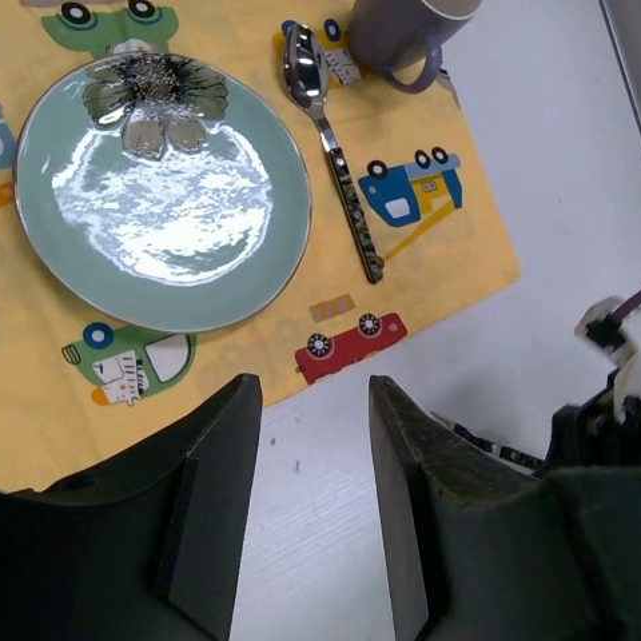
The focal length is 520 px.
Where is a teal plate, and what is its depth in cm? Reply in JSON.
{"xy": [162, 200], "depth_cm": 36.5}
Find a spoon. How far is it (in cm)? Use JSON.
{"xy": [335, 160], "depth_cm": 43.1}
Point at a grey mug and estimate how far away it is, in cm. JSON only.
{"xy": [402, 34], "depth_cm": 40.1}
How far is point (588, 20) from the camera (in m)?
0.616
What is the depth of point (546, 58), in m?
0.576
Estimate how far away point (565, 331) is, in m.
0.546
